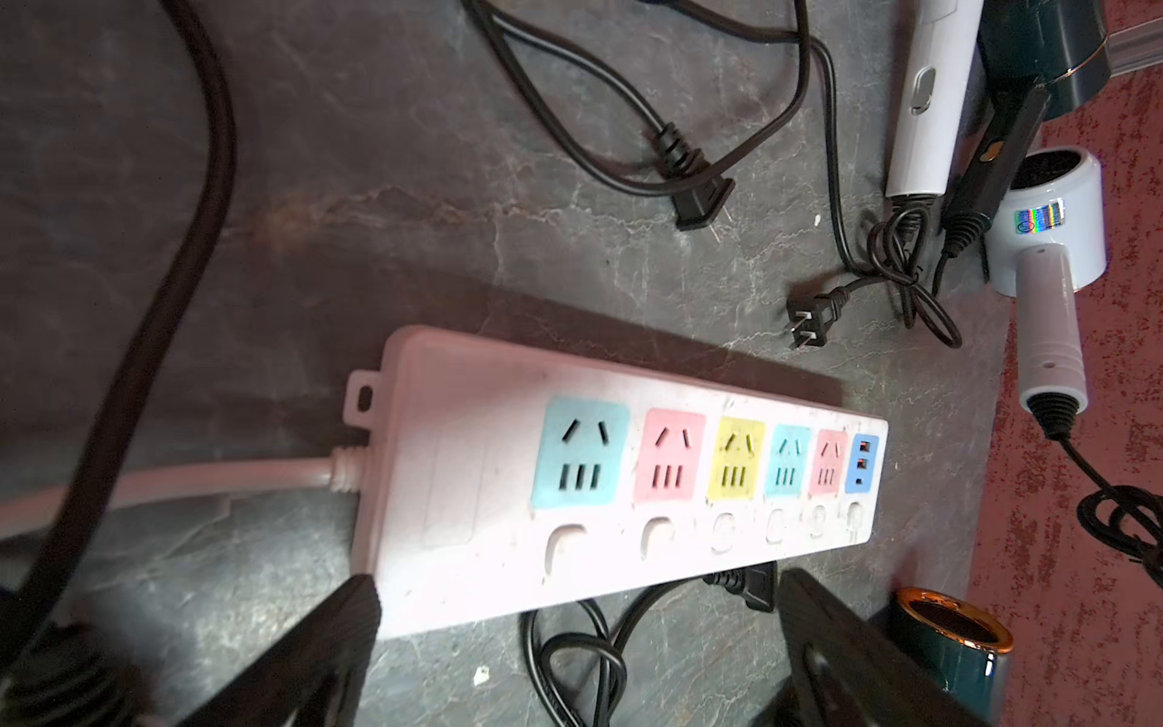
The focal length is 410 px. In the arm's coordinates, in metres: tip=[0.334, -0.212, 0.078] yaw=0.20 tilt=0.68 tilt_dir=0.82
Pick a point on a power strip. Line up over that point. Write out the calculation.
Power strip: pixel (563, 478)
Going straight down, the gripper lands at: (513, 527)
Error right in the picture ~ 0.018 m
Error up in the picture ~ 0.012 m
Picture right, in the arm's axes = (cos(yaw), sin(yaw)) = (cos(0.20), sin(0.20)) = (0.980, 0.199)
Picture up, in the arm's axes = (-sin(yaw), cos(yaw)) = (-0.199, 0.980)
Move = error right * picture right + error up * picture up = 0.018 * (0.980, 0.199) + 0.012 * (-0.199, 0.980) = (0.015, 0.015) m
New position = tip + move = (0.334, -0.212) + (0.015, 0.015) = (0.349, -0.197) m
Length of the move = sqrt(0.015**2 + 0.015**2) = 0.021 m
Lined up before the move (within 0.02 m)? 0.021 >= 0.02, so no
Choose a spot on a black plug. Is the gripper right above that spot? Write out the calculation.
Black plug: pixel (700, 203)
Going straight down, the gripper lands at: (513, 527)
Error right in the picture ~ 0.095 m
Error up in the picture ~ 0.106 m
Picture right, in the arm's axes = (cos(yaw), sin(yaw)) = (cos(0.20), sin(0.20)) = (0.980, 0.199)
Picture up, in the arm's axes = (-sin(yaw), cos(yaw)) = (-0.199, 0.980)
Move = error right * picture right + error up * picture up = 0.095 * (0.980, 0.199) + 0.106 * (-0.199, 0.980) = (0.072, 0.123) m
New position = tip + move = (0.334, -0.212) + (0.072, 0.123) = (0.406, -0.089) m
Length of the move = sqrt(0.072**2 + 0.123**2) = 0.143 m
Lined up (within 0.02 m)? 0.143 >= 0.02, so no
